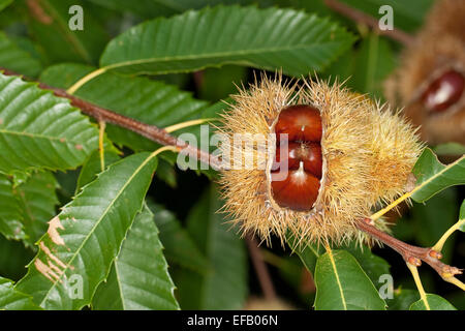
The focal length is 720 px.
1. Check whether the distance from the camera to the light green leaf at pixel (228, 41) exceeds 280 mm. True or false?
true
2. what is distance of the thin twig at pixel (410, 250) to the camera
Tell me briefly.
That's 263 mm.
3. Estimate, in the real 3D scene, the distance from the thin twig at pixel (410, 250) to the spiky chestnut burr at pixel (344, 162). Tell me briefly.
My estimate is 41 mm.
